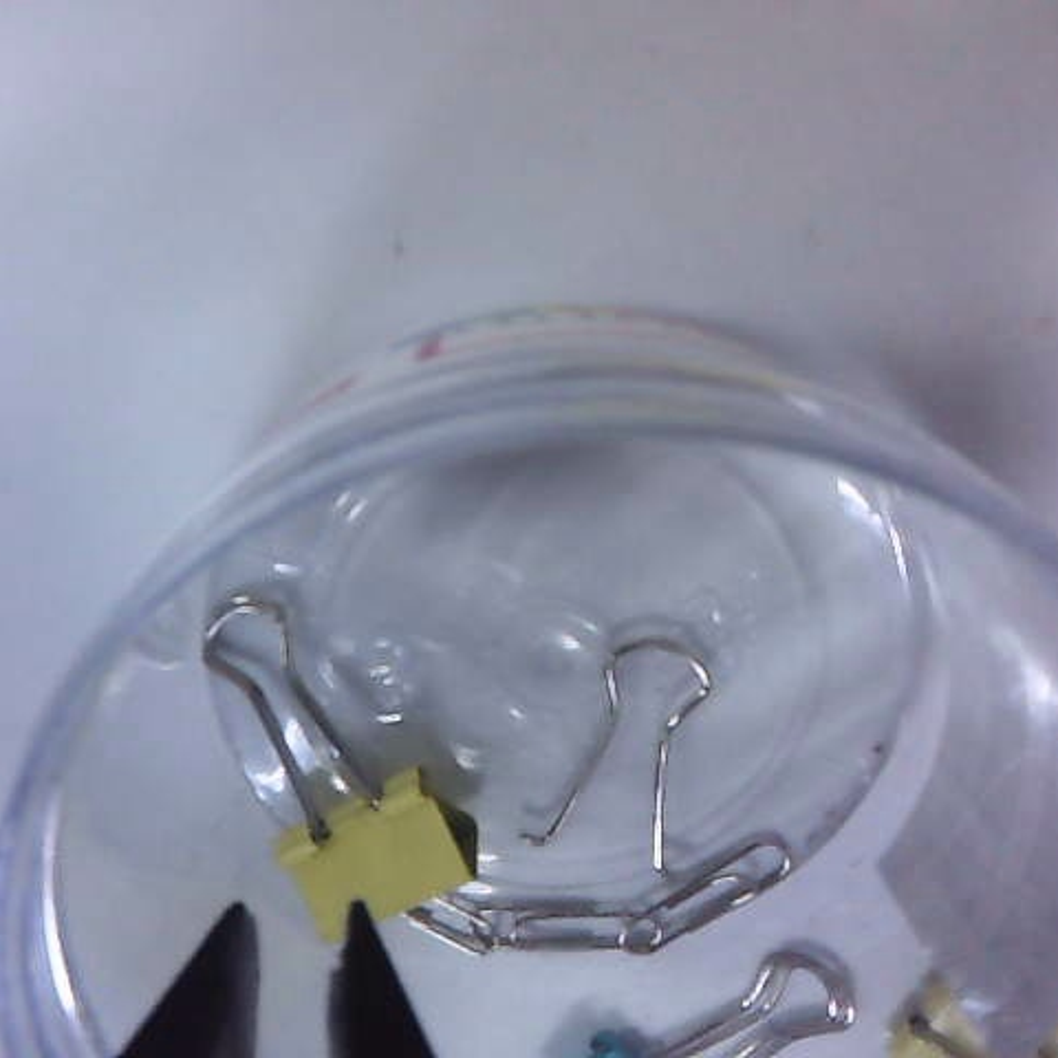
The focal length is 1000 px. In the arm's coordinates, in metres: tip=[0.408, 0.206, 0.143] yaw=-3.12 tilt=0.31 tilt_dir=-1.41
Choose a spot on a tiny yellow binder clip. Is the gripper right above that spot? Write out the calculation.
Tiny yellow binder clip: at (393, 847)
Going straight down, the gripper lands at: (360, 693)
Error right in the image ≈ 0.007 m
Error up in the image ≈ -0.017 m
Image right, in the arm's axes = (cos(yaw), sin(yaw)) = (cos(-3.12), sin(-3.12)) = (-1.000, -0.022)
Image up, in the arm's axes = (-sin(yaw), cos(yaw)) = (0.022, -1.000)
Move = error right × image right + error up × image up = 0.007 × (-1.000, -0.022) + (-0.017) × (0.022, -1.000) = (-0.007, 0.017) m
Target = tip + move = (0.408, 0.206) + (-0.007, 0.017) = (0.401, 0.223) m
Distance to move = √((-0.007)² + 0.017²) = 0.018 m
Lined up (within 0.02 m)? 0.018 < 0.02, so yes
